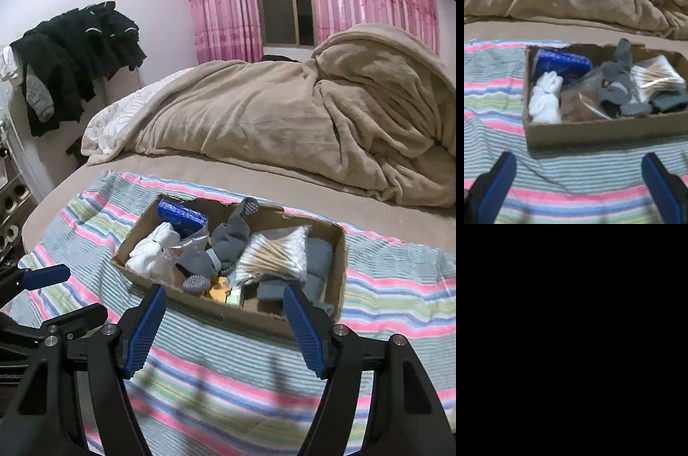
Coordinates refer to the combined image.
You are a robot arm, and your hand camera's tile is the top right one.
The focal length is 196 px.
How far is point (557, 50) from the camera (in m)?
0.266
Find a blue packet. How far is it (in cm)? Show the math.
Pixel: (563, 62)
Edge pixels: (534, 65), (588, 71)
Span in pixels = √((588 - 534)² + (71 - 65)²) = 54 px
Real span ≈ 7.3 cm
Depth = focal length · real span / span in pixels = 196 · 7.3 / 54 = 26.5 cm
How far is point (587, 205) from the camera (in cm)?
21.3
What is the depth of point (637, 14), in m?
0.471
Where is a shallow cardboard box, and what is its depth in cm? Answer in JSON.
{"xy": [611, 130], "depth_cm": 21.7}
